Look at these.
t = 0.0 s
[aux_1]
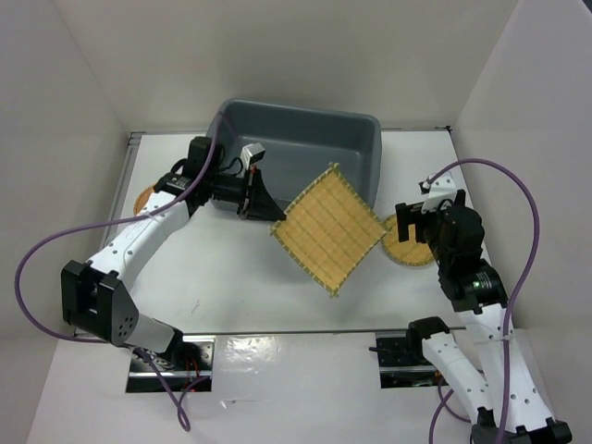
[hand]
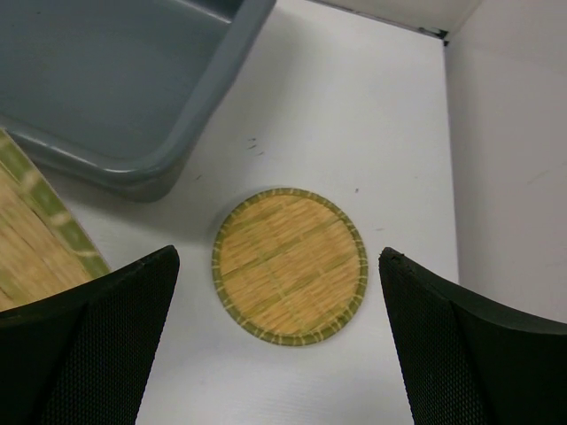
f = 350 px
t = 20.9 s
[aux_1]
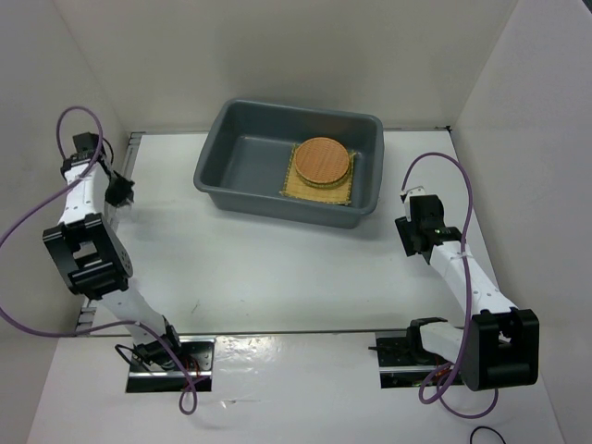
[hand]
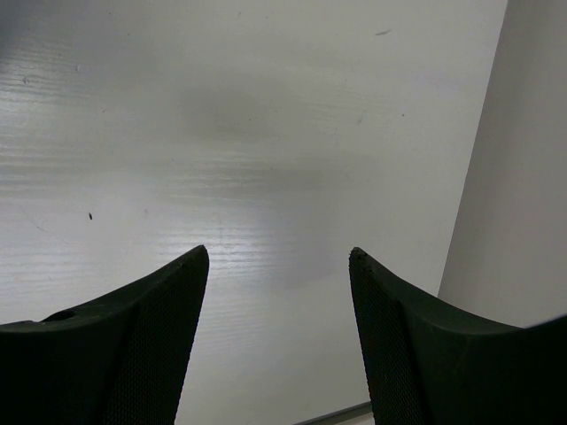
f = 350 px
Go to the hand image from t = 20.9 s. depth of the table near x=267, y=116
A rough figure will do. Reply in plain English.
The table near x=267, y=116 appears at a camera distance of 0.21 metres.
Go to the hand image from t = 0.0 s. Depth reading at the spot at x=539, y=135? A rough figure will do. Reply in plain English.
The estimated depth of the spot at x=539, y=135 from the camera is 0.40 metres.
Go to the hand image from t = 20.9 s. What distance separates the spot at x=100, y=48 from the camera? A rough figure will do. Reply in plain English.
The distance from the camera to the spot at x=100, y=48 comes out to 0.17 metres.
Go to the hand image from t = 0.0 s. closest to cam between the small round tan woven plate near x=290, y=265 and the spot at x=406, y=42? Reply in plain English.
Between the small round tan woven plate near x=290, y=265 and the spot at x=406, y=42, the one more in the foreground is the small round tan woven plate near x=290, y=265.
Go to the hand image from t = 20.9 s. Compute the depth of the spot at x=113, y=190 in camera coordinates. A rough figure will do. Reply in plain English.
From the lens, the spot at x=113, y=190 is about 0.19 metres away.
